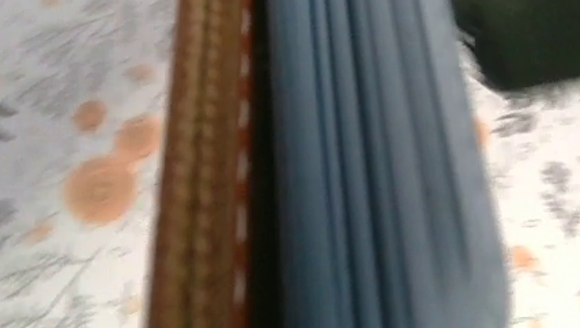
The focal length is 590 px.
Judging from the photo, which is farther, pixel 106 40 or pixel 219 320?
pixel 106 40

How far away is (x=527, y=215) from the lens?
0.371 m

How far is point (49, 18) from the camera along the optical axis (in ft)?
1.444

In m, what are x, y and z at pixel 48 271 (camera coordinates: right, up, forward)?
(-0.144, -0.064, 0.366)

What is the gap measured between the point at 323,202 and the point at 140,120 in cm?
36.2

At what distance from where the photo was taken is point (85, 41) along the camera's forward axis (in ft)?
1.416

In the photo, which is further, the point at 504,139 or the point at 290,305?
the point at 504,139

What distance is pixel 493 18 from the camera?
0.070m

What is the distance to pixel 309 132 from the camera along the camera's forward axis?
0.061m

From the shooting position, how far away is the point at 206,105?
0.061m

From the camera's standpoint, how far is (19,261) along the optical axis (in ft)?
1.211

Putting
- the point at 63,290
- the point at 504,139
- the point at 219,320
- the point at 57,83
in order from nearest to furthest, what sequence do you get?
the point at 219,320 < the point at 63,290 < the point at 504,139 < the point at 57,83

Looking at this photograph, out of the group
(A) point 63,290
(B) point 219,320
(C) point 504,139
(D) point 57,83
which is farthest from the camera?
(D) point 57,83

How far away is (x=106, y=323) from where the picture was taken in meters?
0.354

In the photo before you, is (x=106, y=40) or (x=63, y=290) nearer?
(x=63, y=290)

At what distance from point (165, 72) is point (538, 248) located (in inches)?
10.87

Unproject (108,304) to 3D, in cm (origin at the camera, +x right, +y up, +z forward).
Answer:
(-10.6, -8.2, 35.8)

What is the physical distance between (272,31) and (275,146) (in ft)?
0.043

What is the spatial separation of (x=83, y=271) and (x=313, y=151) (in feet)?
1.104

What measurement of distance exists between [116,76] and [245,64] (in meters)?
0.377

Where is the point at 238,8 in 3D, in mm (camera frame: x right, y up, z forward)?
(-6, 17, 65)

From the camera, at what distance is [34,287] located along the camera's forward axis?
0.363 meters

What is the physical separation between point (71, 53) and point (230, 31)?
398mm
